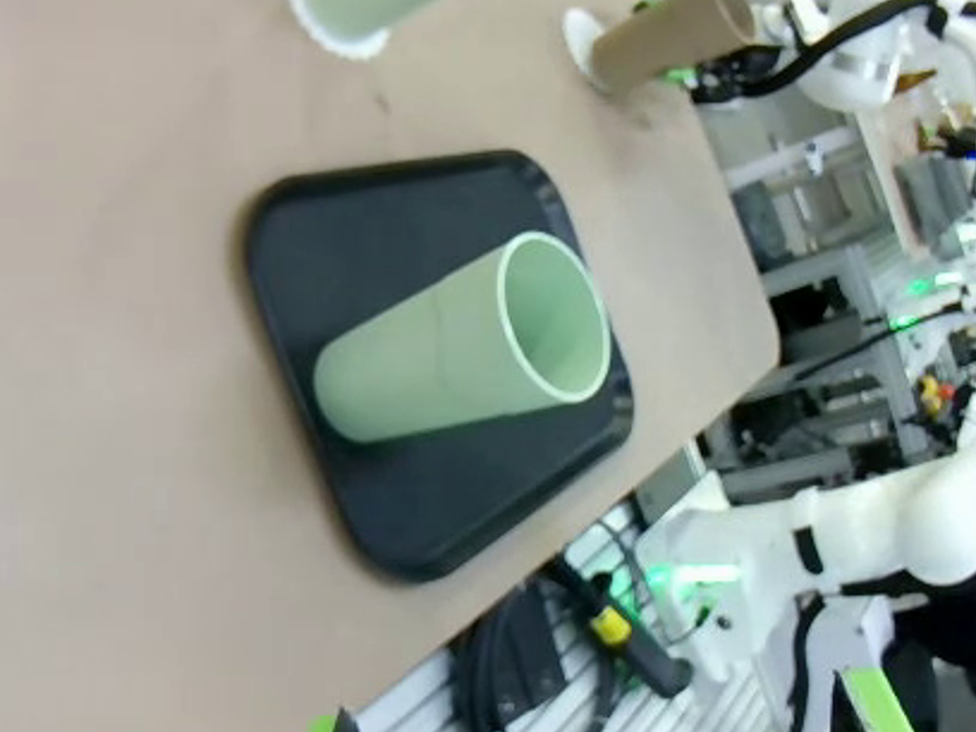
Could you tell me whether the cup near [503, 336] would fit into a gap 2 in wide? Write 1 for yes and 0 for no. 0
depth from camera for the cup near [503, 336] The z-distance from the camera to the cup near [503, 336] is 15.5 in.
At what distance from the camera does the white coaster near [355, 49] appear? The distance between the lens and the white coaster near [355, 49] is 23.5 in.
